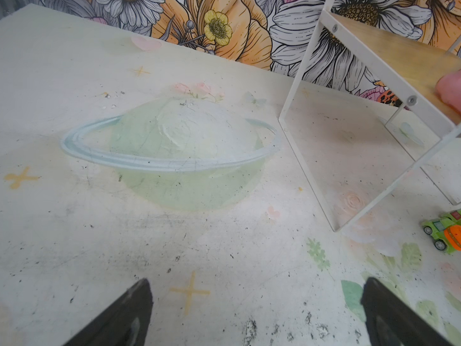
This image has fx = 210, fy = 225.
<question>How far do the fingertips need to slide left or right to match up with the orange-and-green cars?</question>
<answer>26.7 cm to the right</answer>
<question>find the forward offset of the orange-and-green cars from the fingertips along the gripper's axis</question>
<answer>around 15.3 cm</answer>
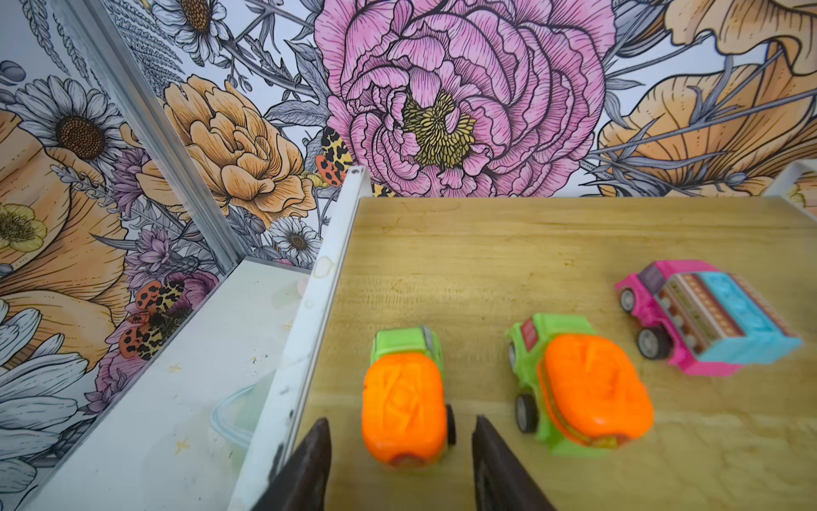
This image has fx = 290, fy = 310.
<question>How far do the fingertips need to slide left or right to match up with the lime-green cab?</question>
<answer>0.2 cm to the right</answer>
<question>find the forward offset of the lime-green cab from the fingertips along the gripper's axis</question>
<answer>around 2.0 cm</answer>
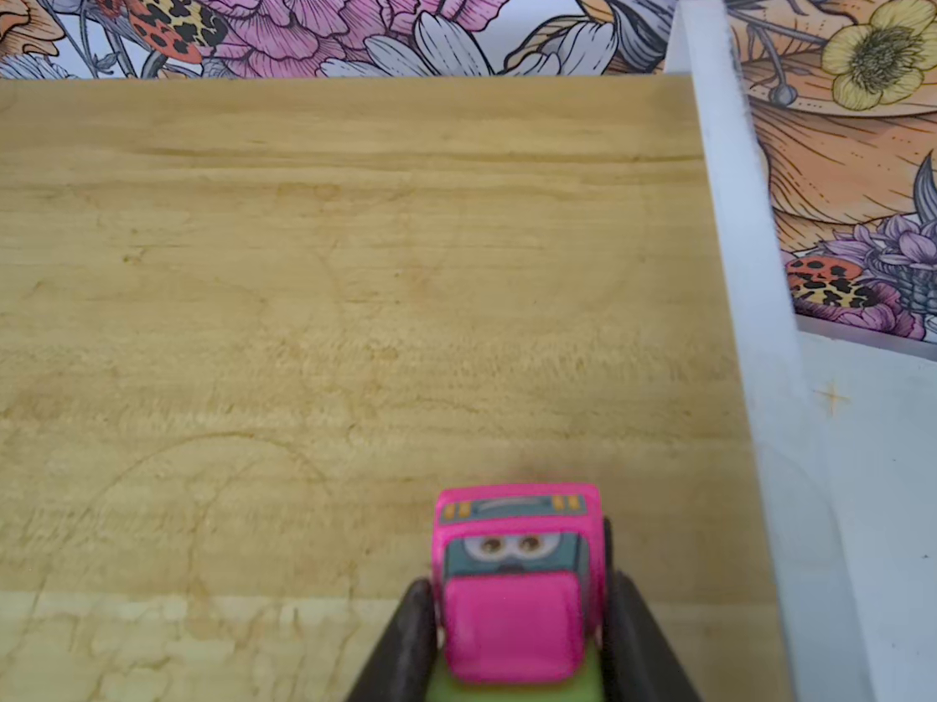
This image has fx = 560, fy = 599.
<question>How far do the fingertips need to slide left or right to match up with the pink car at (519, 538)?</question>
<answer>0.1 cm to the right</answer>
